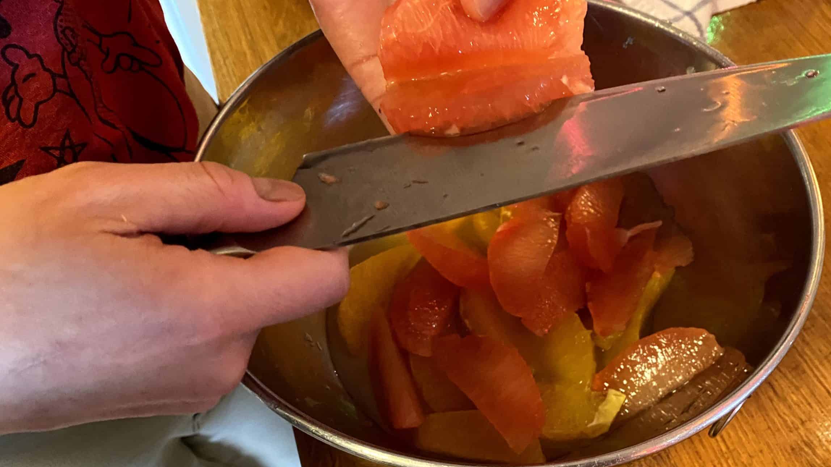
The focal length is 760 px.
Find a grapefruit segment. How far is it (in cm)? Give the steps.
Pixel: (657, 366)
Opposite edges: (594, 390), (713, 339)
Size in the image = sqrt((713 - 594)^2 + (390 - 339)^2) = 129 px
Actual size ≈ 5.6 cm
Depth = focal length * actual size / size in the image = 760 * 5.6 / 129 = 33.0 cm
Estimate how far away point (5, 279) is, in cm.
22.0
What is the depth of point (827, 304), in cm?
37.3
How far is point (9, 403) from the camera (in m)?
0.23
